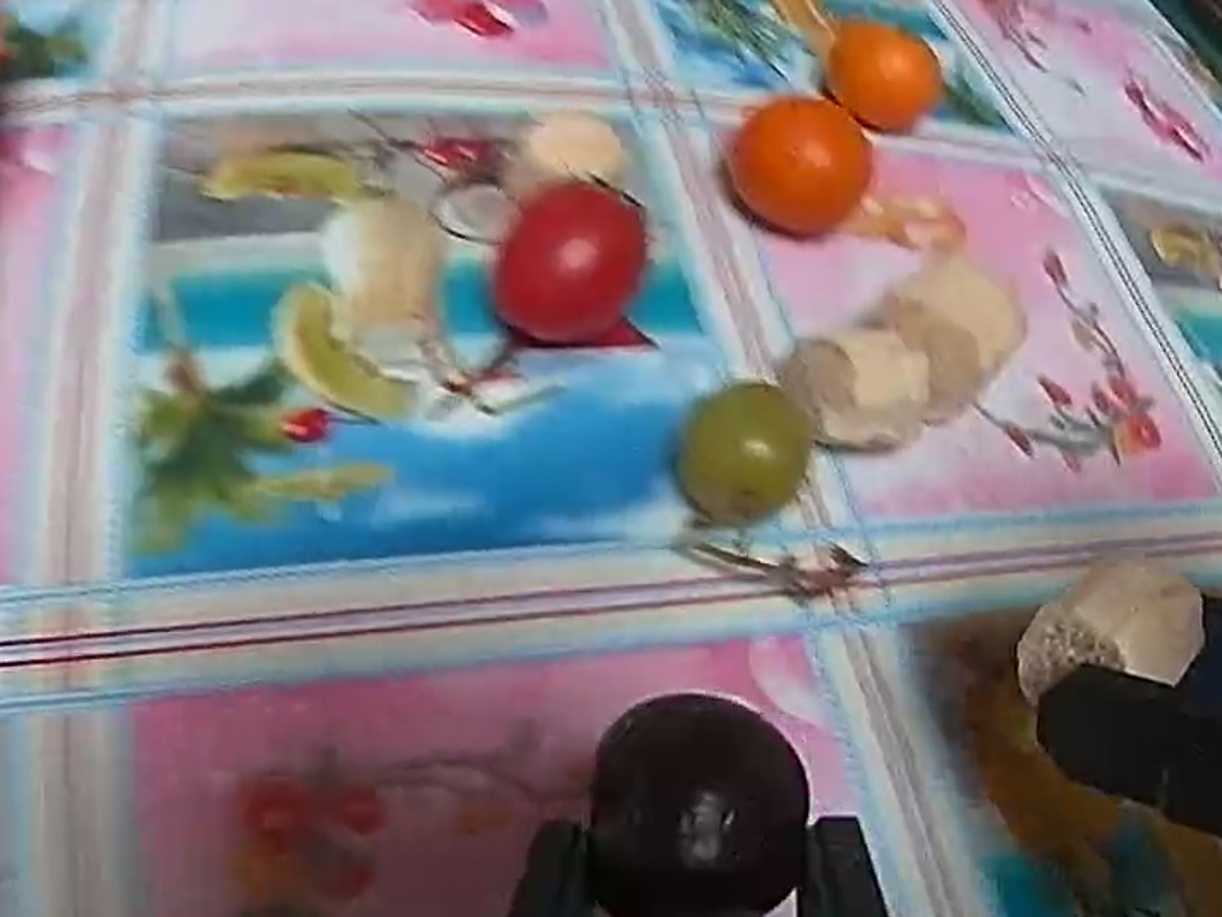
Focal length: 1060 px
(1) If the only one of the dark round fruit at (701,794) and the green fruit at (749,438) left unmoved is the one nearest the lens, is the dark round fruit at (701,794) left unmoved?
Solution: yes
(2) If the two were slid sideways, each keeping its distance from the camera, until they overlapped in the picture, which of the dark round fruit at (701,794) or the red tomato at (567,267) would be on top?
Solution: the dark round fruit
